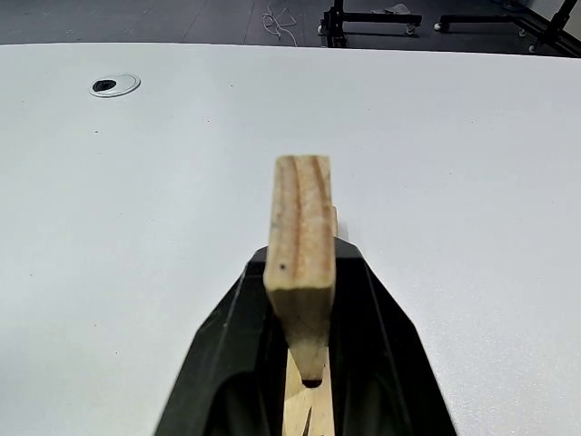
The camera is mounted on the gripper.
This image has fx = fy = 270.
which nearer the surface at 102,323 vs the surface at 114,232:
The surface at 102,323
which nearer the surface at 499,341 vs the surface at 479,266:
The surface at 499,341
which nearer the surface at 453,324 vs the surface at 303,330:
The surface at 303,330
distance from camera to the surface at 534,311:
182 mm
